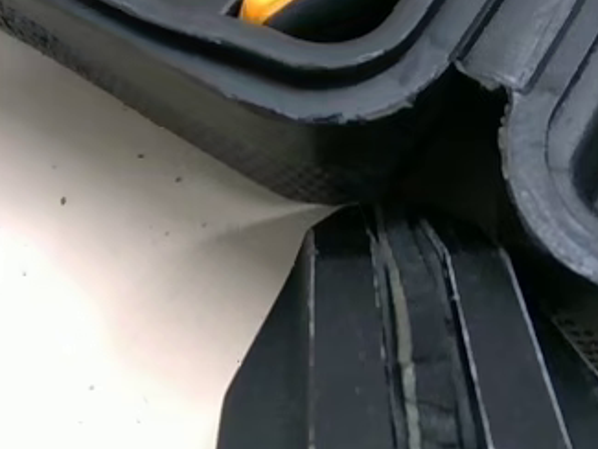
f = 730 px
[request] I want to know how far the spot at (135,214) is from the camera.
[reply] 10.9 centimetres.
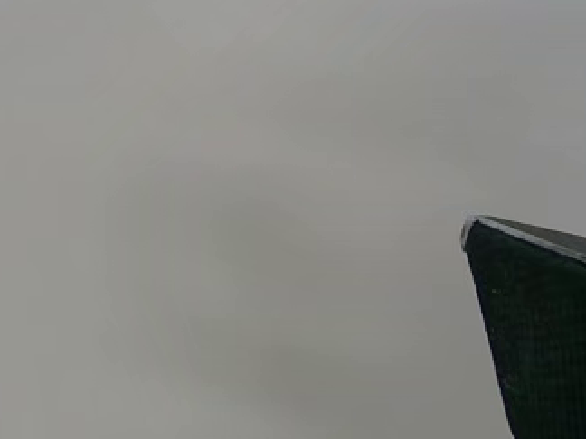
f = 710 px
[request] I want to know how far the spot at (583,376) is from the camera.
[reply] 7.7 centimetres.
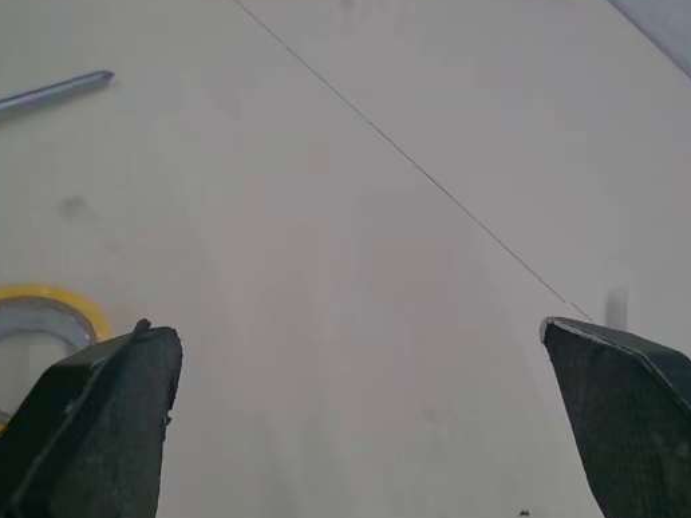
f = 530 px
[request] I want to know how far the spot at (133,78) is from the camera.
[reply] 22.7 centimetres.
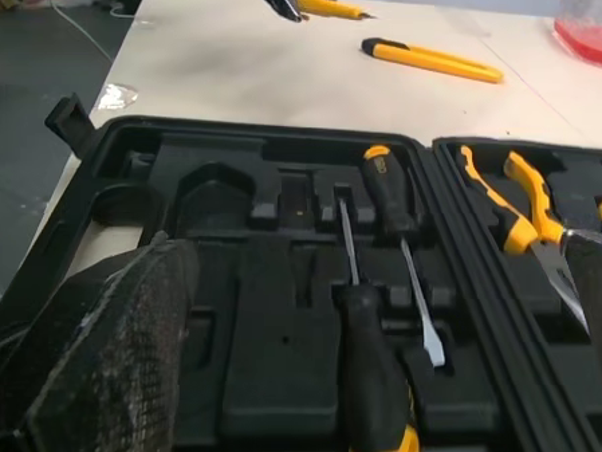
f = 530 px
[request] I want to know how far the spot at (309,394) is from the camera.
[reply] 19.3 centimetres.
